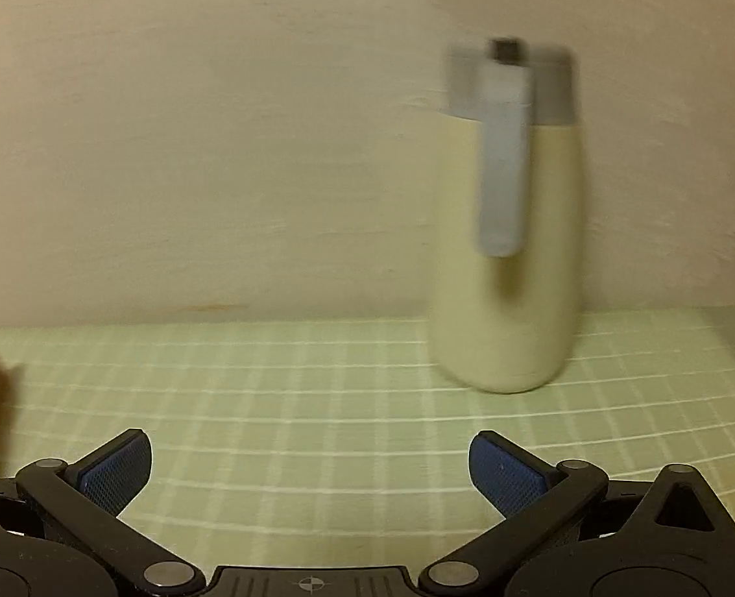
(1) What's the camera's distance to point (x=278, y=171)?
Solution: 448 mm
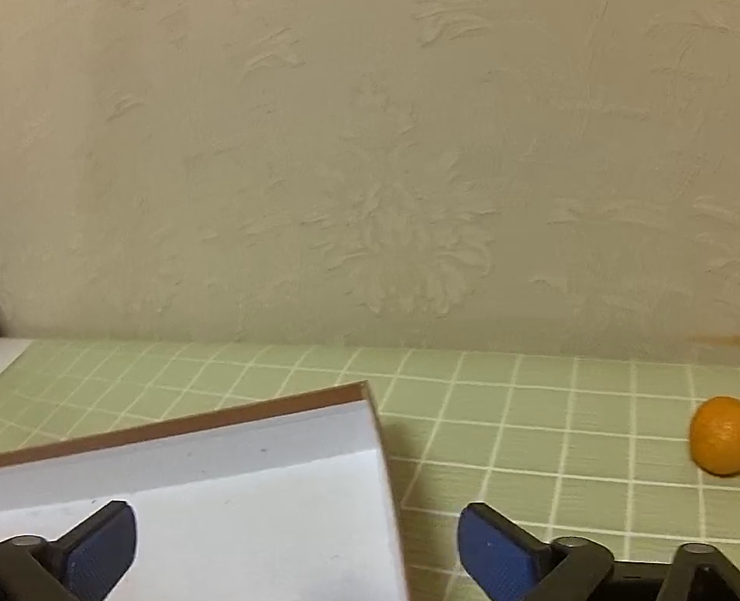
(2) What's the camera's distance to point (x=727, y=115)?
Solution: 283 mm
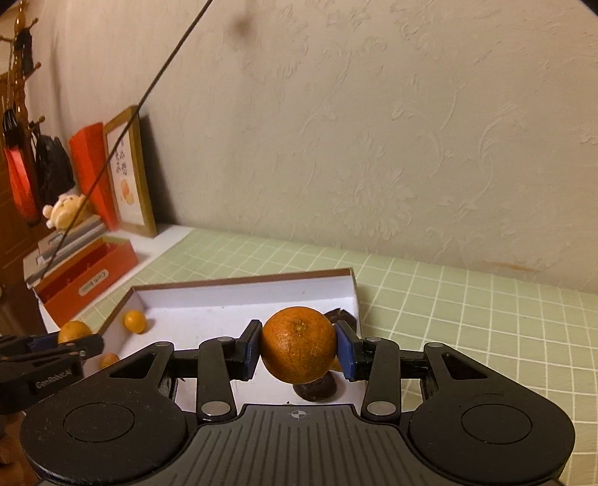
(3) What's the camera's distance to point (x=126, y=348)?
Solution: 324 mm
